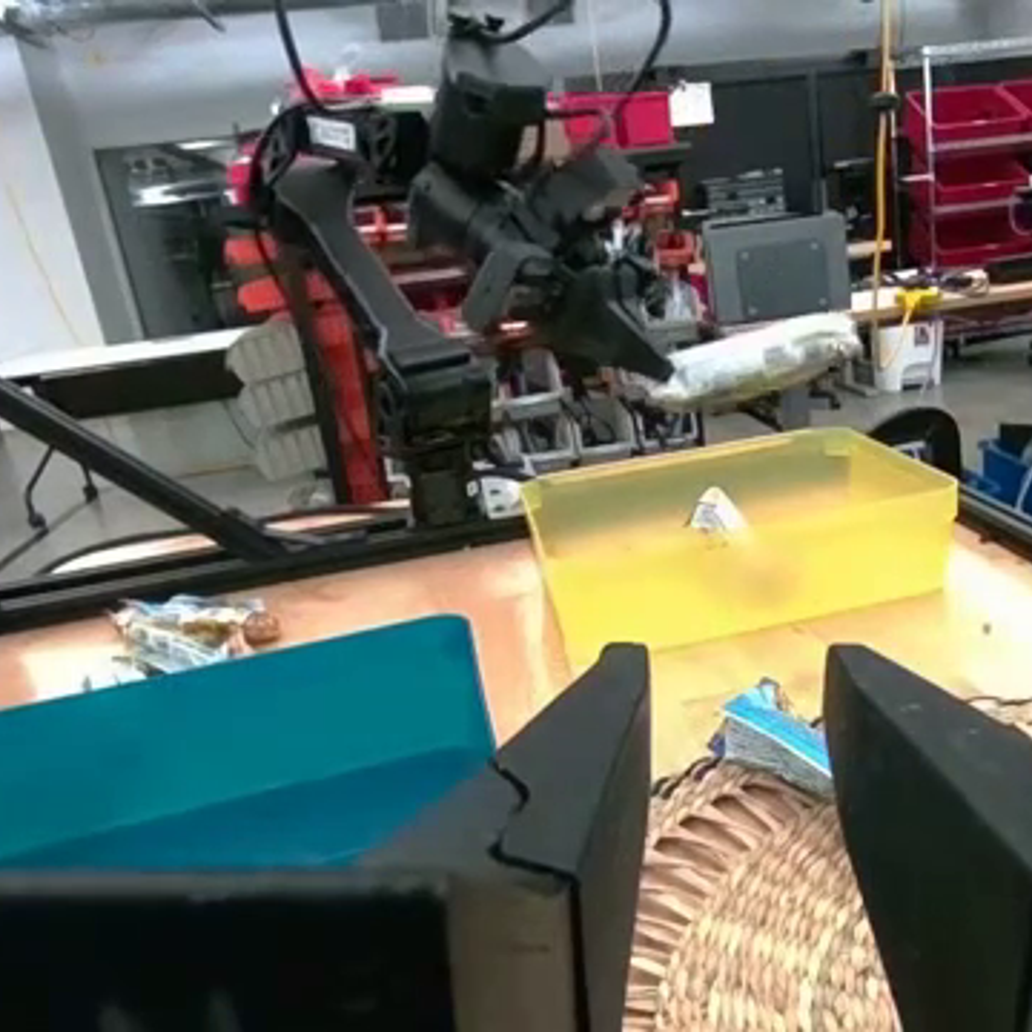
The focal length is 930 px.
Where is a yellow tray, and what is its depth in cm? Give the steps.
Position in the image: (666, 586)
Edges: (545, 575), (955, 488)
Apparent size = √((955 − 545)² + (575 − 488)²) = 419 px
Real size ≈ 24.3 cm
Distance = focal length × real size / apparent size = 930 × 24.3 / 419 = 53.9 cm
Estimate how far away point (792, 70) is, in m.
4.49
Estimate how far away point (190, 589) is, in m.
0.71
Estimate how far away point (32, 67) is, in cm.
412.1
